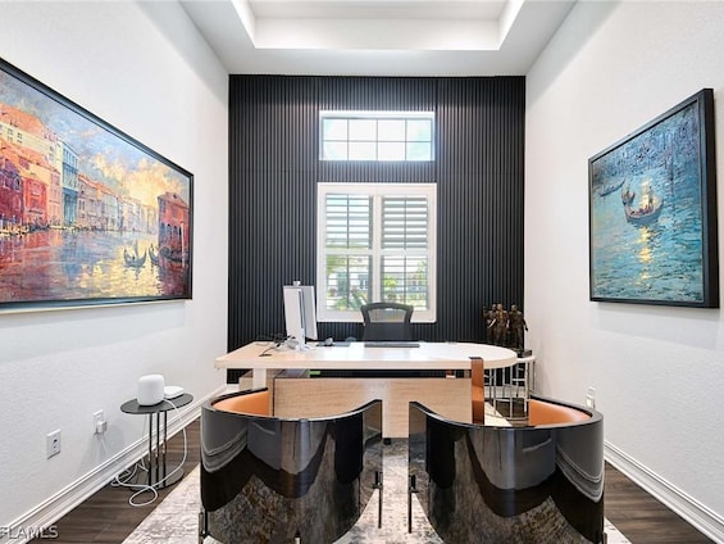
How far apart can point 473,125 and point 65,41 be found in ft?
12.4

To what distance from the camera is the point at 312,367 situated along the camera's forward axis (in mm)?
2644

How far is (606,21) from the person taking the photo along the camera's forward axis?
3.13 m

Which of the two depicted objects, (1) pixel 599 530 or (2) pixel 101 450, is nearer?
(1) pixel 599 530

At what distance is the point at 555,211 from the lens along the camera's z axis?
401 centimetres

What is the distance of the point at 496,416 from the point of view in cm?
386

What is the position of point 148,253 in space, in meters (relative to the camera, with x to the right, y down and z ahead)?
(-1.51, -0.13, 3.17)

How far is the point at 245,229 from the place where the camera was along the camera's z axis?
499cm

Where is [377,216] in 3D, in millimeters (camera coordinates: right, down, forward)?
(177, -627, 4934)

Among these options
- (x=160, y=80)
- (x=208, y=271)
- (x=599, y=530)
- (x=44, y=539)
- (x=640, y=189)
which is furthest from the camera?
(x=208, y=271)

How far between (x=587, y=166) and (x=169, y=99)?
131 inches

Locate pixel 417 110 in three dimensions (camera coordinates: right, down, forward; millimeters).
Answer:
(623, -1806, 4917)

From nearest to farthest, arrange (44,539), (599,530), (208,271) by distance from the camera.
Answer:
1. (599,530)
2. (44,539)
3. (208,271)

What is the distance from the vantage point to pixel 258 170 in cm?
498

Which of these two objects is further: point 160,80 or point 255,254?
point 255,254

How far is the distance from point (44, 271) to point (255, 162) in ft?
10.1

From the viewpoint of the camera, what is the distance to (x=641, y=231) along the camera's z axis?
2612 millimetres

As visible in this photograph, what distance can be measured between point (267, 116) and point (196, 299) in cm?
222

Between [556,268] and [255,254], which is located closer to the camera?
[556,268]

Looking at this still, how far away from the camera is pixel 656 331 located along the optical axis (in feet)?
8.16

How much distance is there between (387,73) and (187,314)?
3254 millimetres

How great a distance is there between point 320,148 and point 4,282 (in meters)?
3.51

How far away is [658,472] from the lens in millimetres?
2443
